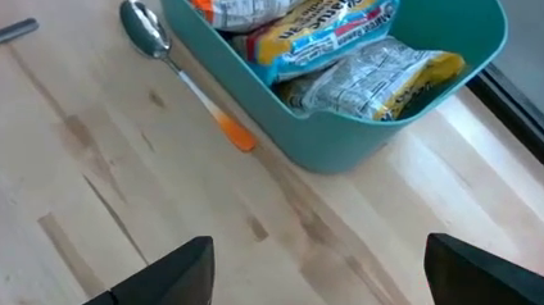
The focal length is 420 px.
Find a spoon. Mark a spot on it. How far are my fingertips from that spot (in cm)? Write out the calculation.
Where the fingertips would meet: at (331, 258), depth ≈ 10.9 cm
Spoon: at (145, 31), depth ≈ 35.9 cm
Ahead = object depth - fingertip depth = 35.9 - 10.9 = 25.0 cm
Right of the fingertips ≈ -13.6 cm
Down from the fingertips ≈ -15.3 cm
Distance = sqrt(ahead^2 + right^2 + down^2) = sqrt(25.0^2 + (-13.6)^2 + (-15.3)^2) = 32.3 cm
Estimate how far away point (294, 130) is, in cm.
30.6
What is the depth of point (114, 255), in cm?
30.2
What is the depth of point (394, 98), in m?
0.310
